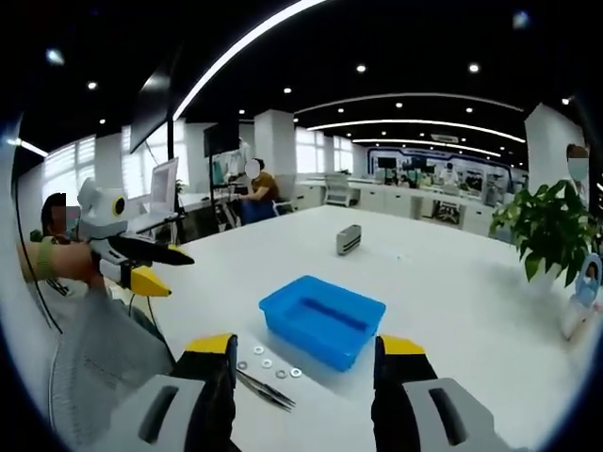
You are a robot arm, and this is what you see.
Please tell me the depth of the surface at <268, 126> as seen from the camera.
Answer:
3651 mm from the camera.
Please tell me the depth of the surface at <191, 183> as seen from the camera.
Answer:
3573 mm from the camera.
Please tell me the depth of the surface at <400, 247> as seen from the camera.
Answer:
625 mm from the camera.
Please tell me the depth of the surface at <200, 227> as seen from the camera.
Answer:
2523 mm from the camera.
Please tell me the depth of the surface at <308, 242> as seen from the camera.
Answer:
683 mm from the camera.
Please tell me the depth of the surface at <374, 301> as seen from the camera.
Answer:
286 mm from the camera.
